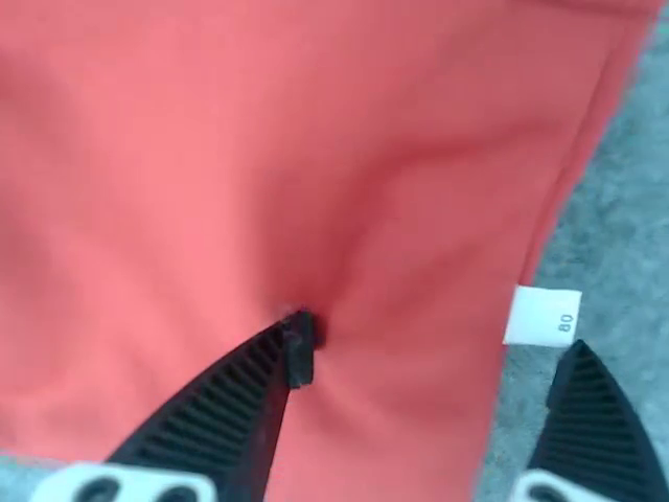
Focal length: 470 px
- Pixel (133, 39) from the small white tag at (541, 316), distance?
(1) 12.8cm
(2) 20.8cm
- (1) 12.8cm
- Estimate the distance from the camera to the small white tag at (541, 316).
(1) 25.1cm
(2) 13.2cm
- (2) 13.2cm
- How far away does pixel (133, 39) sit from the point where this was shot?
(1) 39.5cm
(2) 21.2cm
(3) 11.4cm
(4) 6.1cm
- (3) 11.4cm
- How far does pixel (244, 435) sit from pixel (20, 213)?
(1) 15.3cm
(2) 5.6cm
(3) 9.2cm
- (3) 9.2cm
